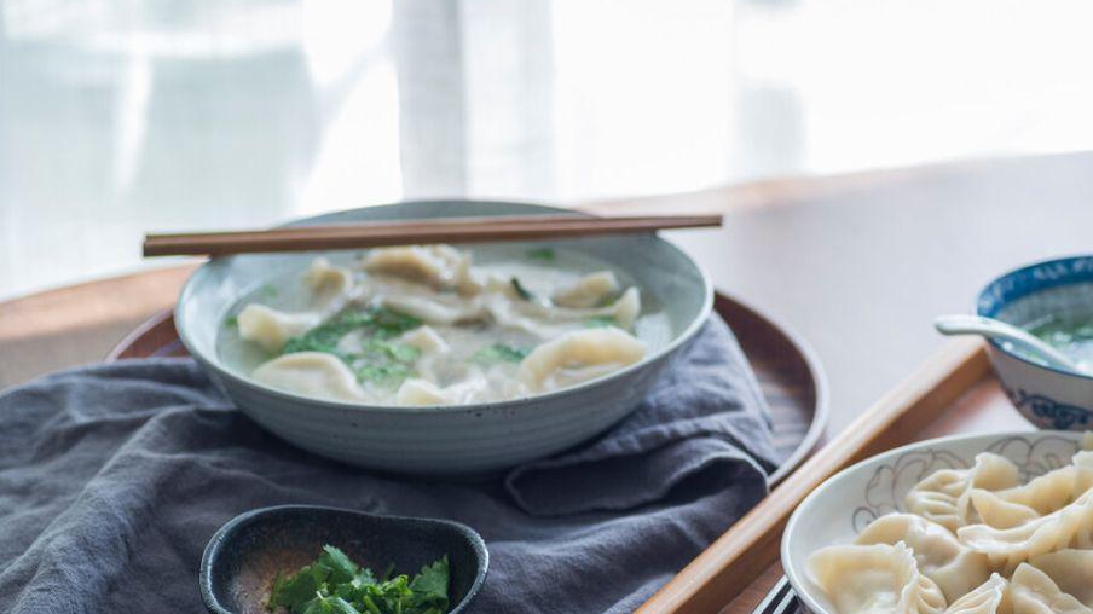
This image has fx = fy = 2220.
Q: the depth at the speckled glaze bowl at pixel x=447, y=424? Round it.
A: Close to 0.86 meters.
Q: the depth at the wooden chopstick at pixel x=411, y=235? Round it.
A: Close to 0.98 meters.
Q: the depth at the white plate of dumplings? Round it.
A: Close to 0.79 meters.
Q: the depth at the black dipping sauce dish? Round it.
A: Close to 0.80 meters.
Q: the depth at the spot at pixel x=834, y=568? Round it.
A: Close to 0.79 meters.
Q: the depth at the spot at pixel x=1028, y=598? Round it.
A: Close to 0.77 meters.
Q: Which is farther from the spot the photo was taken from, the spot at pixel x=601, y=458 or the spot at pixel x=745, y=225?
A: The spot at pixel x=745, y=225 is further away.
